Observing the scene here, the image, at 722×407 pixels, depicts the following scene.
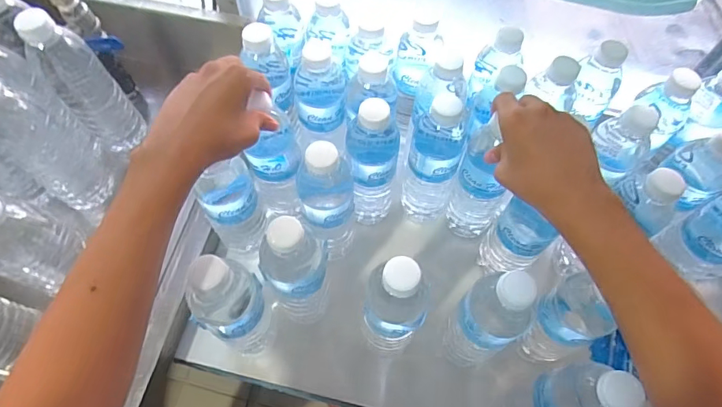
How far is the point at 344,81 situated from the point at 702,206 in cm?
41.3

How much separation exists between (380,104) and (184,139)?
0.20 m

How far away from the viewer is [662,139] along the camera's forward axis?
1.813 feet

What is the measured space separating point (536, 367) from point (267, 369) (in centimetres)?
31.7

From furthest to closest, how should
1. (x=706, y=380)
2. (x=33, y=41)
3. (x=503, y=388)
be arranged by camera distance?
(x=503, y=388), (x=33, y=41), (x=706, y=380)

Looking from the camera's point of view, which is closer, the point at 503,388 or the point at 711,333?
the point at 711,333

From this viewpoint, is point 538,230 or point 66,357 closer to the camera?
point 66,357

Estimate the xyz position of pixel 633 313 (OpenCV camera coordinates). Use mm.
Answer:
(188, 76, 317)

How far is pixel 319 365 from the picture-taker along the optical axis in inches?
21.49

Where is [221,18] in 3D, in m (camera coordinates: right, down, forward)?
(-0.191, -0.253, 0.631)

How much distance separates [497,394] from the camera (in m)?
0.53

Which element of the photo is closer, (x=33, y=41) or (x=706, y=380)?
(x=706, y=380)

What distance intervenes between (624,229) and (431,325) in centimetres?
28.5

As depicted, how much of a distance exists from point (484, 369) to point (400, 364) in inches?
3.93

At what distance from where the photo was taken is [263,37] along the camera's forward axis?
1.670 feet

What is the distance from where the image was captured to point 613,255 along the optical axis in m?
0.33

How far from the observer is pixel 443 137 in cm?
50.1

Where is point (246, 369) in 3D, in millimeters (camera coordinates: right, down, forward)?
(-135, 197, 546)

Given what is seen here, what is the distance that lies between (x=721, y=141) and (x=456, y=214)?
0.952 ft

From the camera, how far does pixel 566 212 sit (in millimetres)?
355

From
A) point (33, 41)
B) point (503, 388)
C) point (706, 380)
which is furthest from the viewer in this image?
point (503, 388)

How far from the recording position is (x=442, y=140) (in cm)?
50.3

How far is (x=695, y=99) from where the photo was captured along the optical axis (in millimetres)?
643
